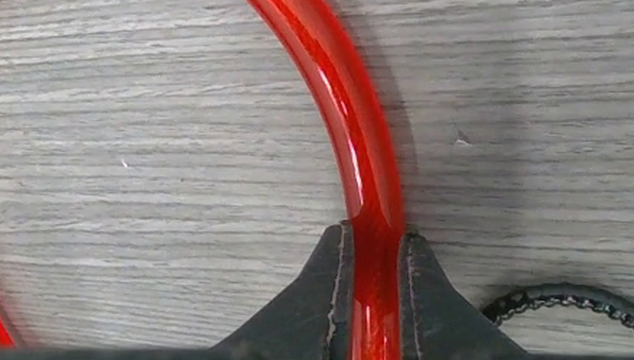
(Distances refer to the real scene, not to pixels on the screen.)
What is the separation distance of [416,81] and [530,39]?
0.087 ft

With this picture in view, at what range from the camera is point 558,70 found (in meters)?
0.124

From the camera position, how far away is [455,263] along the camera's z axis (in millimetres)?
147

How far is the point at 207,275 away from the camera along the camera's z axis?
0.181 meters

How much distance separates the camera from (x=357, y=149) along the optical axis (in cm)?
14.0

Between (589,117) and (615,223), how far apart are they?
2.4cm

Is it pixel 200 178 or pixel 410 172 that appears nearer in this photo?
pixel 410 172

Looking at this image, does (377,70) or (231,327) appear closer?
(377,70)

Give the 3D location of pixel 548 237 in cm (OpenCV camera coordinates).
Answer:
(5.2, 1.3, 13.5)

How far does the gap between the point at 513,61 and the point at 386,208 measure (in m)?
0.043

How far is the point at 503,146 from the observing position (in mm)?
134

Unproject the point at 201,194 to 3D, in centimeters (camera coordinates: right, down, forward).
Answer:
(-3.0, 0.4, 17.3)

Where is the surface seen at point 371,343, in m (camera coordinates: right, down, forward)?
(0.013, 0.038, 0.144)

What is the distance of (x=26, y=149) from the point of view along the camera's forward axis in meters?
0.195

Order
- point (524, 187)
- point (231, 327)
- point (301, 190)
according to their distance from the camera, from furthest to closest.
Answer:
point (231, 327) → point (301, 190) → point (524, 187)

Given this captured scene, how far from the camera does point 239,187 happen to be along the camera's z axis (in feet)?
0.547

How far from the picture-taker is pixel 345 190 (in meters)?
0.145

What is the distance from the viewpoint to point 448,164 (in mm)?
140

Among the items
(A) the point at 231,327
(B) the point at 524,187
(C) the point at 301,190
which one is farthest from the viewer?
(A) the point at 231,327

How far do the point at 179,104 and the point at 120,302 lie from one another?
2.74 inches

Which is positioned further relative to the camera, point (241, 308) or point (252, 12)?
point (241, 308)

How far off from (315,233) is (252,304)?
32 mm

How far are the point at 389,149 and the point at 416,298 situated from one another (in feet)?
0.158
